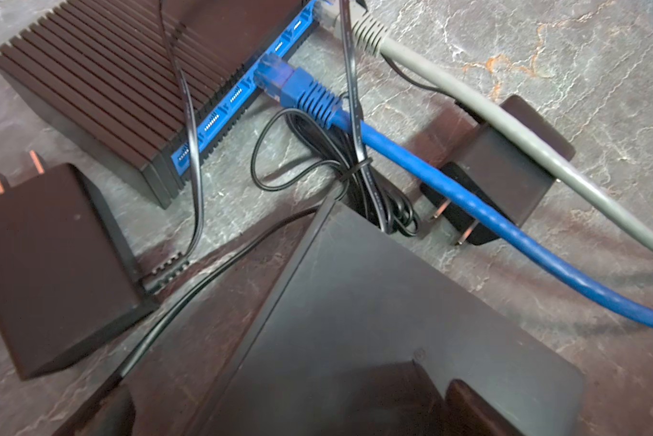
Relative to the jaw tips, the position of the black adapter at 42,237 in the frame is higher.
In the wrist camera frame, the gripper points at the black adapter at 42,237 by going up.
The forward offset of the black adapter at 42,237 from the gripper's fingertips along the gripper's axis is 2.1 cm.
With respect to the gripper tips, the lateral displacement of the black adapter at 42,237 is 7.0 cm left.
